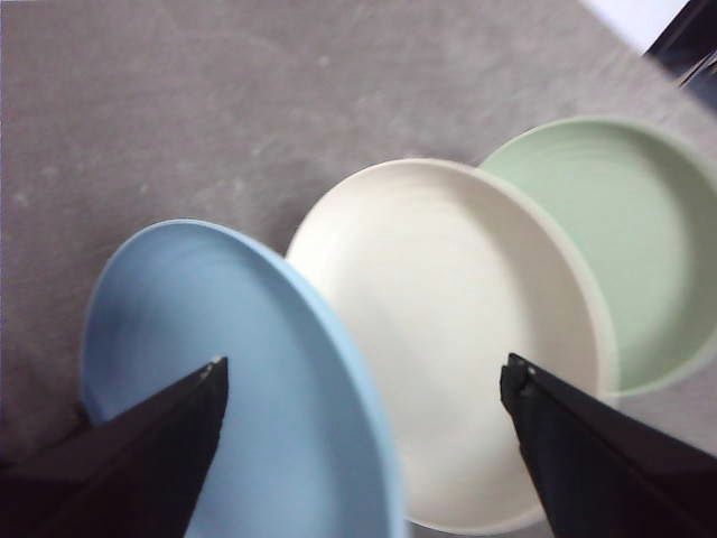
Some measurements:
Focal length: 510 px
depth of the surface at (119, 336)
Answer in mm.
262 mm
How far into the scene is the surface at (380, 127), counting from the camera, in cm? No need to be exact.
53 cm
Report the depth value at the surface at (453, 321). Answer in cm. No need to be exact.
29 cm
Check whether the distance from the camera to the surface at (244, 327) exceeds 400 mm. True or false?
false
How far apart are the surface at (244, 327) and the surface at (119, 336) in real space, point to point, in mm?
78 mm
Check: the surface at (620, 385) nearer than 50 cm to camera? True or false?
true
